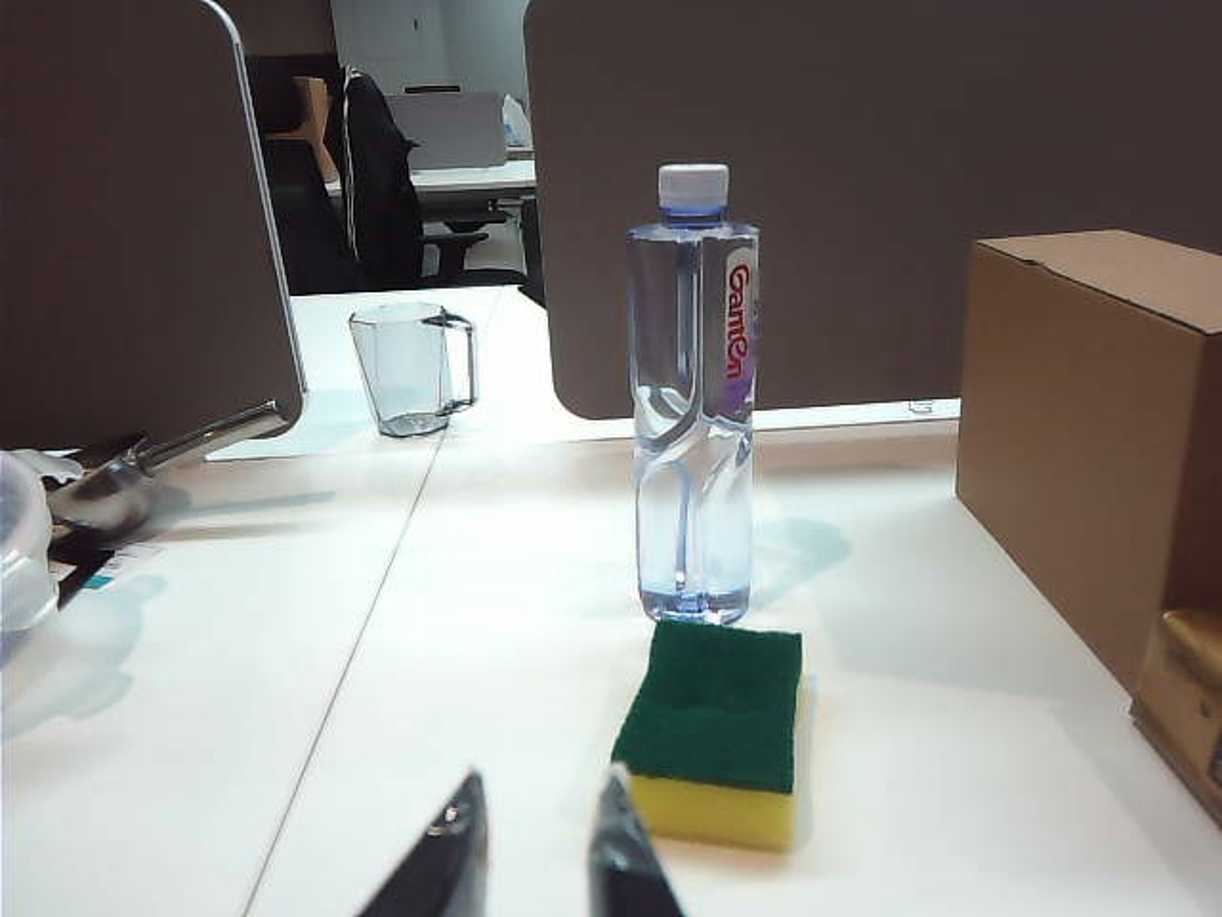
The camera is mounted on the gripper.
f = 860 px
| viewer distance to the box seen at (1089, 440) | 41 cm. |
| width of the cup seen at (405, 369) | 10 cm. |
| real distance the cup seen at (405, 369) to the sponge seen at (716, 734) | 48 cm. |
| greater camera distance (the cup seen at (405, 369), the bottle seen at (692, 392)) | The cup. |
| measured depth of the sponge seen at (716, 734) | 34 cm. |
